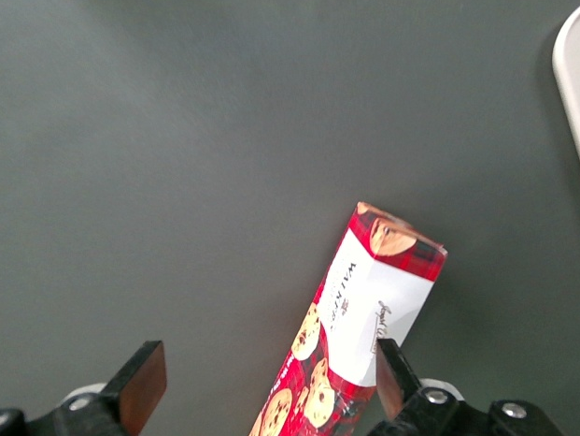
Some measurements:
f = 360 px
**Which one is deeper in the image, pixel (6,268) or the red cookie box at (352,351)?**
pixel (6,268)

**How much distance lies between the red cookie box at (352,351) and pixel (236,176), point to point (cm)? A rough figure will do. Number only.**
15

**Pixel (181,269) — depth (cm)? A rough figure will do. Number only.**
30

